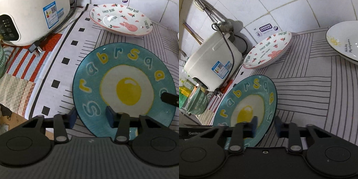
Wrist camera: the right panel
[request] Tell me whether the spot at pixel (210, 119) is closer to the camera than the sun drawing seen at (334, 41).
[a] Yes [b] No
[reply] [b]
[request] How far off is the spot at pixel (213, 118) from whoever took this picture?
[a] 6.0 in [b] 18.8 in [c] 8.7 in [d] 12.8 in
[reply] [d]
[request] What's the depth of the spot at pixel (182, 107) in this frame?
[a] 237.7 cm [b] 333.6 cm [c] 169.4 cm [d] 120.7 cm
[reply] [d]
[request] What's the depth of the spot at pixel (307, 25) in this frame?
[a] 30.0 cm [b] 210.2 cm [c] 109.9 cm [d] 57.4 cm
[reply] [a]
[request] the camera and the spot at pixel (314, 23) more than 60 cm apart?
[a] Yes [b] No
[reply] [b]
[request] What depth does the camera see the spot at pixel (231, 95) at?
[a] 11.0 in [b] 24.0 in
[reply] [a]
